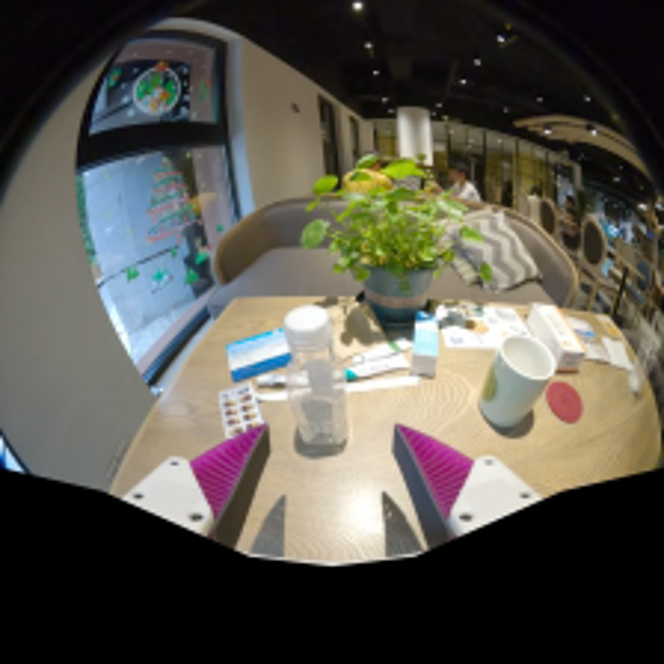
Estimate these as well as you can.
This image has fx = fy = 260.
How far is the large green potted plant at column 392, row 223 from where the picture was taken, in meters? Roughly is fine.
Approx. 0.37 m
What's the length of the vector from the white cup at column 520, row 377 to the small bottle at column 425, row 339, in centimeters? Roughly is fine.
Approx. 17 cm
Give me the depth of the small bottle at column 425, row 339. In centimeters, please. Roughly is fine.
Approx. 37 cm
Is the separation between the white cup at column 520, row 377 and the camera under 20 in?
Yes
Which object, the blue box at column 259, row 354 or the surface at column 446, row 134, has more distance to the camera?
The surface at column 446, row 134
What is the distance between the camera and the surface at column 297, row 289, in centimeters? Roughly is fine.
Approx. 99 cm
